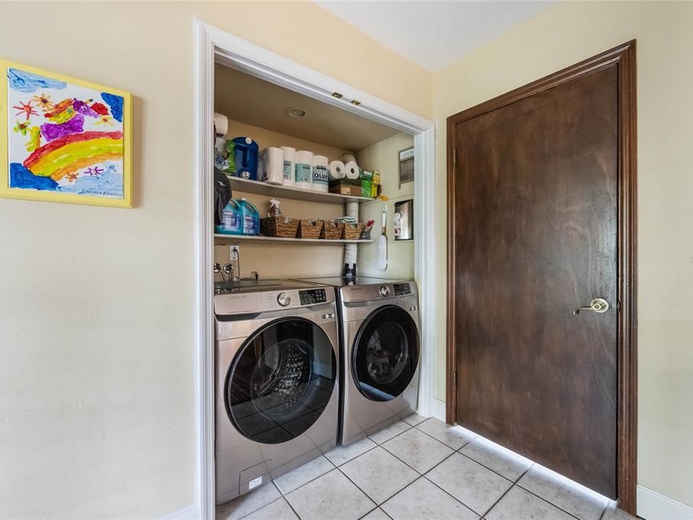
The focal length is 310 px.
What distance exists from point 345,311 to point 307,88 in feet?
3.98

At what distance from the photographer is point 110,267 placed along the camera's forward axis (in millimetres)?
1082

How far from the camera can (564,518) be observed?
1.35m

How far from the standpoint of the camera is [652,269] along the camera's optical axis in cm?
133

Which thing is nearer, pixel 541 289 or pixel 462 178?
pixel 541 289

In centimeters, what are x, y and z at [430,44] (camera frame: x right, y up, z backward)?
(51, 132, -190)

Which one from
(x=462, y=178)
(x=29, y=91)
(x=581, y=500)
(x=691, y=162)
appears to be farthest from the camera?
(x=462, y=178)

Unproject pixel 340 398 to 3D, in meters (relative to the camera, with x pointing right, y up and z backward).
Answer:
(-0.04, -0.81, -1.79)

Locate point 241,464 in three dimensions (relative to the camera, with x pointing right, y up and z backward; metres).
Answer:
(-0.49, -0.95, -1.41)

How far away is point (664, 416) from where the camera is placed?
1314 millimetres

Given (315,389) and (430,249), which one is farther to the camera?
(430,249)

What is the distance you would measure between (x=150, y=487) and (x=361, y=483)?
3.12ft

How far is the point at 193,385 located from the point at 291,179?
4.62 ft

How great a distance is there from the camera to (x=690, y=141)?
1238 millimetres

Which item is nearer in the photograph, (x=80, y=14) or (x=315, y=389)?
(x=80, y=14)

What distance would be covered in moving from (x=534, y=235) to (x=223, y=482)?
77.0 inches

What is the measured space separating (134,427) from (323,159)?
6.26ft

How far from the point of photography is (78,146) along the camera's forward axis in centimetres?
101

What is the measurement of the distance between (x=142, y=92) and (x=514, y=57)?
75.1 inches

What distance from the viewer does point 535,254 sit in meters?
1.68

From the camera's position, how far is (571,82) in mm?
1563

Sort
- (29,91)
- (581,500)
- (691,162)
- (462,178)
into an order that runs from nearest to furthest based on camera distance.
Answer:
(29,91) < (691,162) < (581,500) < (462,178)

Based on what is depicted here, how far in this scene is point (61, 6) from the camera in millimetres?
987
